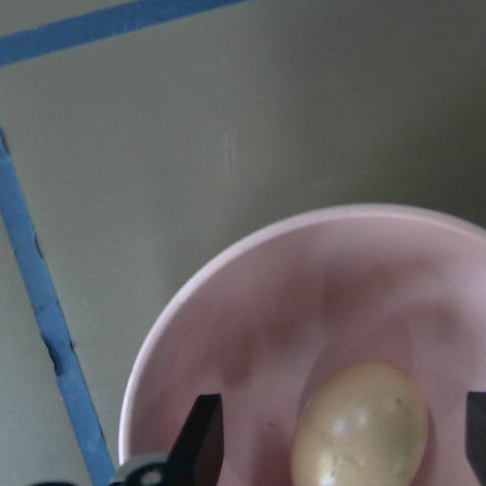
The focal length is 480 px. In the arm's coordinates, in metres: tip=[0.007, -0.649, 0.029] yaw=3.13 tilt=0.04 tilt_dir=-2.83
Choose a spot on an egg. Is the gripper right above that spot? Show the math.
Egg: pixel (362, 424)
Where the gripper would land: (342, 411)
Gap right in the picture ≈ 0.005 m
Gap up in the picture ≈ 0.000 m
Picture right, in the arm's axes = (cos(yaw), sin(yaw)) = (cos(3.13), sin(3.13)) = (-1.000, 0.012)
Picture up, in the arm's axes = (-sin(yaw), cos(yaw)) = (-0.012, -1.000)
Move = gap right · picture right + gap up · picture up = 0.005 · (-1.000, 0.012) + 0.000 · (-0.012, -1.000) = (-0.005, 0.000) m
New position = tip + move = (0.007, -0.649) + (-0.005, 0.000) = (0.002, -0.649) m
Length of the move = √((-0.005)² + 0.000²) = 0.005 m
Lined up (within 0.02 m)? 0.005 < 0.02, so yes
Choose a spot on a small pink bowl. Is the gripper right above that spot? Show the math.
Small pink bowl: pixel (232, 300)
Where the gripper would land: (342, 411)
Gap right in the picture ≈ -0.035 m
Gap up in the picture ≈ 0.041 m
Picture right, in the arm's axes = (cos(yaw), sin(yaw)) = (cos(3.13), sin(3.13)) = (-1.000, 0.012)
Picture up, in the arm's axes = (-sin(yaw), cos(yaw)) = (-0.012, -1.000)
Move = gap right · picture right + gap up · picture up = -0.035 · (-1.000, 0.012) + 0.041 · (-0.012, -1.000) = (0.035, -0.041) m
New position = tip + move = (0.007, -0.649) + (0.035, -0.041) = (0.042, -0.690) m
Length of the move = √(0.035² + (-0.041)²) = 0.054 m
Lined up (within 0.02 m)? 0.054 ≥ 0.02, so no
